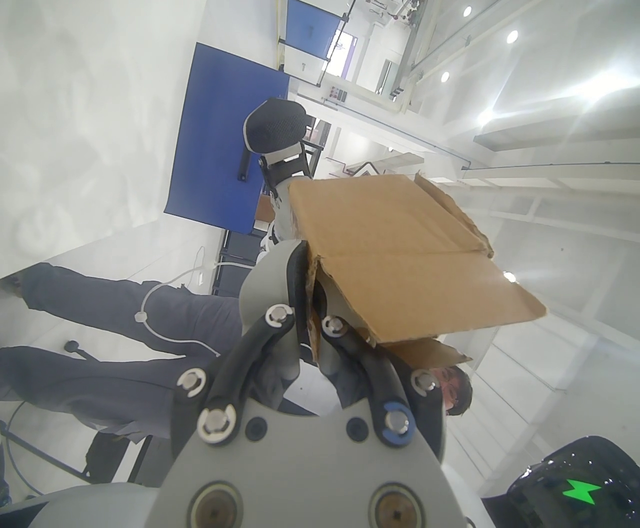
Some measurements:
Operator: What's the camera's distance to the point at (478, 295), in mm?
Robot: It's about 91 millimeters away.
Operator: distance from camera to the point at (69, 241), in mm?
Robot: Somewhere near 278 millimeters.
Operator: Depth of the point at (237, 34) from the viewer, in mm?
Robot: Somewhere near 2444 millimeters.
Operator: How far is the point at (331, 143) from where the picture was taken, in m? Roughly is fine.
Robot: Close to 6.73 meters.
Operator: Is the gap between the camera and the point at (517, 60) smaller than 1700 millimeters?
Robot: no
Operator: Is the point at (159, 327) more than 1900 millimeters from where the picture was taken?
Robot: no
